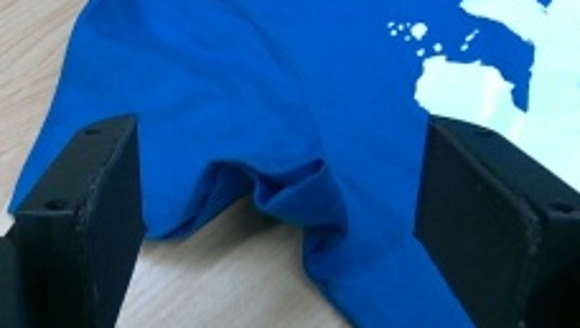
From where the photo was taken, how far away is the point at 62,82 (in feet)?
0.647

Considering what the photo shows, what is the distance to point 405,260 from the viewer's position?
6.72 inches

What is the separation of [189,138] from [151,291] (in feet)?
0.178

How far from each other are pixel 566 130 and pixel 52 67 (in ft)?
0.618

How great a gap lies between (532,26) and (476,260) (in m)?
0.158

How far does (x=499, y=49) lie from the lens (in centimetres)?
21.4

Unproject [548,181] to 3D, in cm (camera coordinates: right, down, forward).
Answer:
(3.8, 0.3, 8.6)

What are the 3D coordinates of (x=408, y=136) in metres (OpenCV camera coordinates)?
(0.040, -0.010, 0.194)

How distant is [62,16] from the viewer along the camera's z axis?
222mm

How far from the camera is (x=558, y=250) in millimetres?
78

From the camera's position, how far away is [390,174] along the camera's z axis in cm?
18.6

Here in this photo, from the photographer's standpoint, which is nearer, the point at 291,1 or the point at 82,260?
the point at 82,260

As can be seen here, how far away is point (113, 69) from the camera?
0.201m

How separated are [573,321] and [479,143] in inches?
1.27

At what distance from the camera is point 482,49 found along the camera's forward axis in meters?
0.213

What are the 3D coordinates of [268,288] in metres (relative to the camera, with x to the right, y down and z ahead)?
(-0.007, 0.037, 0.167)

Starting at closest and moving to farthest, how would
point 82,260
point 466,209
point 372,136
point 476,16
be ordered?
point 82,260
point 466,209
point 372,136
point 476,16

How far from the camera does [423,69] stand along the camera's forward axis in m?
0.208

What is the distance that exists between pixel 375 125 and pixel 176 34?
0.274 feet

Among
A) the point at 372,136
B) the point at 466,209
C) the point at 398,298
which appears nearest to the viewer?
the point at 466,209

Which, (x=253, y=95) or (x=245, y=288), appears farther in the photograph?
(x=253, y=95)

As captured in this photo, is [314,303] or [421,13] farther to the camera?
[421,13]
